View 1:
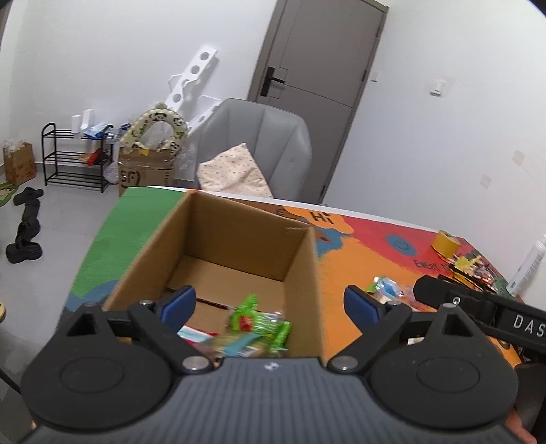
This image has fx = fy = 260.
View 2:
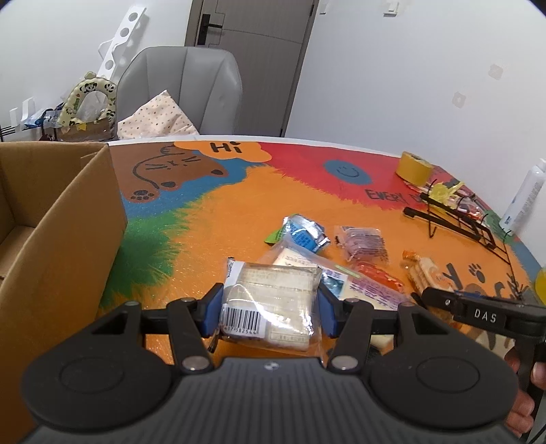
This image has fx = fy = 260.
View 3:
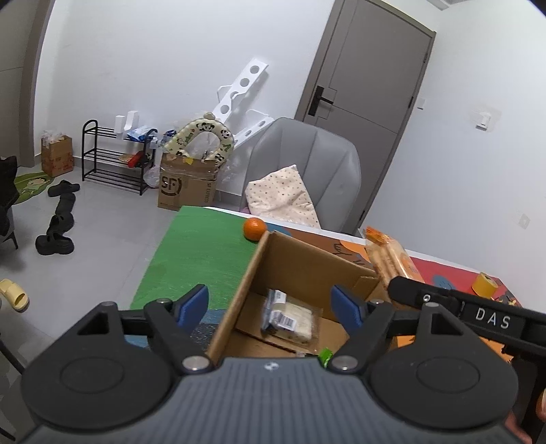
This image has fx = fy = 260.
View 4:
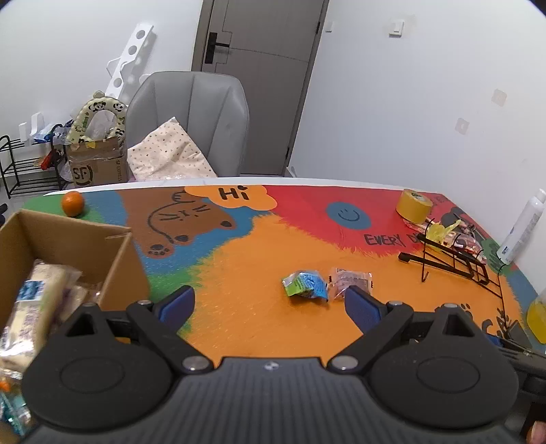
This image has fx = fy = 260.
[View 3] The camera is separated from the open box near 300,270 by 309 millimetres.
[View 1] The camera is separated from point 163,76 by 1494 millimetres.
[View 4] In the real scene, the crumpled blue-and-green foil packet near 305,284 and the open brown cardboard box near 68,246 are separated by 261 millimetres, point to point.
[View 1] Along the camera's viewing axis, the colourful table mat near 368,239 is 559 millimetres out.
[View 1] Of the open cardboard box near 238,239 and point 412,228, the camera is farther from point 412,228.
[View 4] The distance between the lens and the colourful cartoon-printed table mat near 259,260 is 343 millimetres.
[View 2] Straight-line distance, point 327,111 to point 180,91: 966 millimetres.
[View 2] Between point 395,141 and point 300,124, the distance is 947 millimetres.
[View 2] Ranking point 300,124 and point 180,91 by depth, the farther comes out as point 300,124.
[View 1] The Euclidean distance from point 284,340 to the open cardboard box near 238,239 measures 139 millimetres.
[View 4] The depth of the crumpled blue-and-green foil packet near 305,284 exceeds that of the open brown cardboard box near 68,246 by 91 millimetres.
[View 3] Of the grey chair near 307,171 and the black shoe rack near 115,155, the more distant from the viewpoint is the black shoe rack.
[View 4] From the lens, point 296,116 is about 1916 millimetres away.
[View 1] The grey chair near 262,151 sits 1086 millimetres from the camera.
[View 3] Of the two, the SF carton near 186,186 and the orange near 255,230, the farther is the SF carton.
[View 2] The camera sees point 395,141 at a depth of 990 millimetres.
